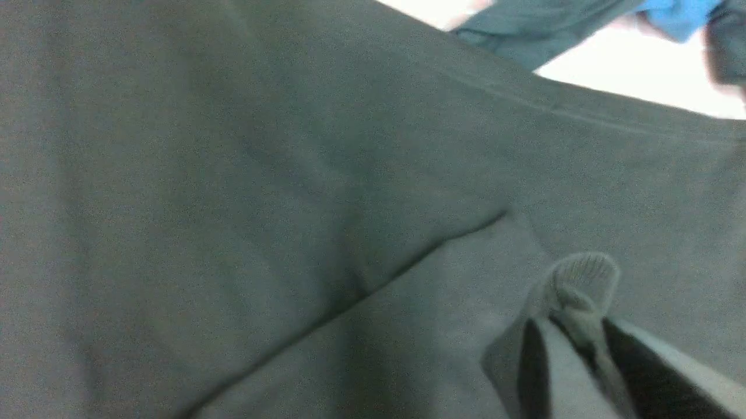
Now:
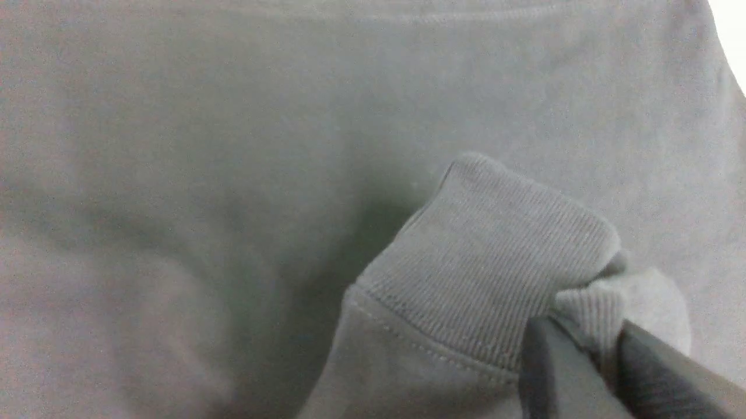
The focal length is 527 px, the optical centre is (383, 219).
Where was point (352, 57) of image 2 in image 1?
[500, 120]
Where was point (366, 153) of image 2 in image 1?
[491, 180]
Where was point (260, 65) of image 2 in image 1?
[442, 107]
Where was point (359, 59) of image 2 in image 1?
[503, 123]
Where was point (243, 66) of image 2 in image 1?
[432, 105]
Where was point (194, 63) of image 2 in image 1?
[404, 94]
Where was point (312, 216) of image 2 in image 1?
[446, 206]
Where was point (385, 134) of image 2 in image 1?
[506, 173]
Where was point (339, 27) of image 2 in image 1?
[497, 100]
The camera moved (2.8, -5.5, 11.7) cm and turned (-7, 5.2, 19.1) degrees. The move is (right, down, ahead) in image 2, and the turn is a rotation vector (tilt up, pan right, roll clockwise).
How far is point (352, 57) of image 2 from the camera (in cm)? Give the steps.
In image 1: (500, 120)
Lens distortion: small
With the camera's turn undone = (500, 120) rotated by (7, -5.2, -19.1) degrees = (404, 28)
Shift in x = 404 - 352 = 52 px
Pixels from centre = 404 - 383 = 21 px
Depth = (focal length · move right - pixels from centre · move ahead) / shift = (527 · 2.8 - 21 · 11.7) / 52 = (1475.6 - 245.7) / 52 = 1229.9 / 52 = 23.7 cm
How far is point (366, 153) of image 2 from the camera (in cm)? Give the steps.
In image 1: (491, 180)
Lens distortion: small
With the camera's turn undone = (491, 180) rotated by (7, -5.2, -19.1) degrees = (415, 91)
Shift in y = 91 - 153 = -62 px
Pixels from centre = 91 - 219 = -128 px
Depth = (focal length · move down - pixels from centre · move ahead) / shift = (527 · (-5.5) - (-128) · 11.7) / (-62) = (-2898.5 - (-1497.6)) / (-62) = -1400.9 / (-62) = 22.6 cm
